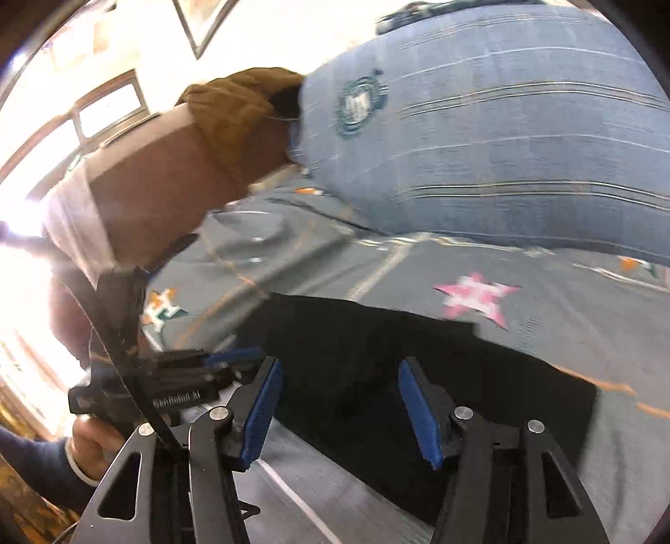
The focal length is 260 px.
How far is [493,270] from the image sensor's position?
0.28 meters

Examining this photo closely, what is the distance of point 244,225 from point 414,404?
0.46m

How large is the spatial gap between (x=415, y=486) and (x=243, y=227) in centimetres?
47.5

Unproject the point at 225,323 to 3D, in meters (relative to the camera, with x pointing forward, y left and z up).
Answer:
(0.380, 0.174, -0.043)

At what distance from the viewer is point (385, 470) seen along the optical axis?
0.476 ft

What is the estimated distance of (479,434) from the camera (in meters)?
0.06

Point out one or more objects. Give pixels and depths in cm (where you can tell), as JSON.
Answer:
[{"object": "blue pillow", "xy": [503, 138], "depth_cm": 26.6}, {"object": "blue-grey striped pillow", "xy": [524, 138], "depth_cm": 24.1}, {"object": "printed pink star", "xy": [478, 298], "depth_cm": 25.0}, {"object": "grey bedspread", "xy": [565, 301]}]

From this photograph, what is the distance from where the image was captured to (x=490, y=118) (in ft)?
0.87

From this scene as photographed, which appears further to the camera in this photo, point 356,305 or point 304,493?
point 356,305

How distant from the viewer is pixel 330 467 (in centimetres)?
16.9

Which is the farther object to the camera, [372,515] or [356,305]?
[356,305]

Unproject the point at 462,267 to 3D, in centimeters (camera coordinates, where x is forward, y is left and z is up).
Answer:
(31.1, -16.8, 3.8)

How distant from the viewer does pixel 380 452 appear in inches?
6.20

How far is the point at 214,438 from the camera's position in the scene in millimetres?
63

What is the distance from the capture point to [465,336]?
20.1cm

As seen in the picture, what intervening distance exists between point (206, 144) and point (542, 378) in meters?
0.76

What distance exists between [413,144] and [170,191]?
560 mm
